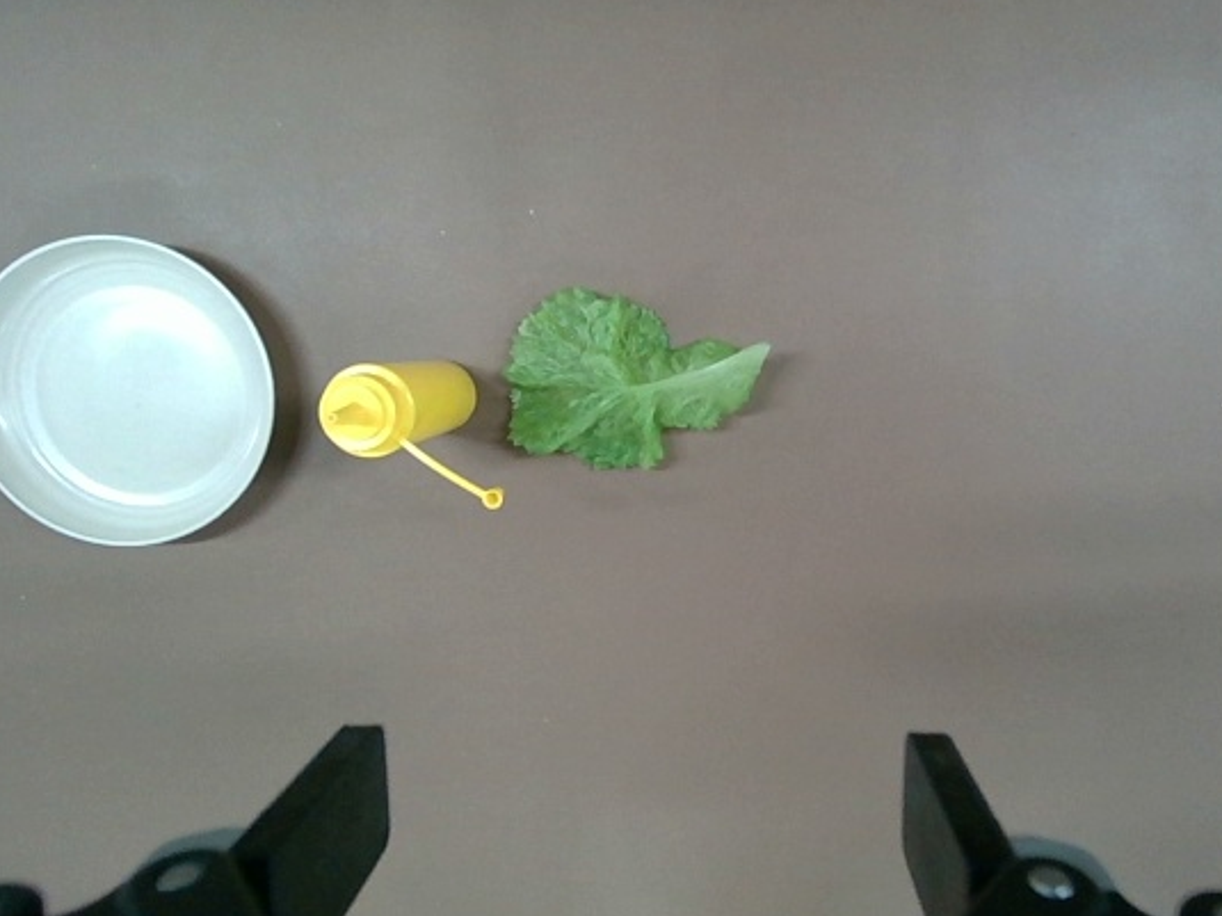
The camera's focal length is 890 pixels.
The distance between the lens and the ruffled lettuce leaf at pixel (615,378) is 56 centimeters.
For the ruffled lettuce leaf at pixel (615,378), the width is 14 centimeters.
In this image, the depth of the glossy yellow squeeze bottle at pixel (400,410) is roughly 44 centimeters.
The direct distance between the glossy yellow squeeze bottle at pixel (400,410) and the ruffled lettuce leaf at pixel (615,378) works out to 15 centimeters.
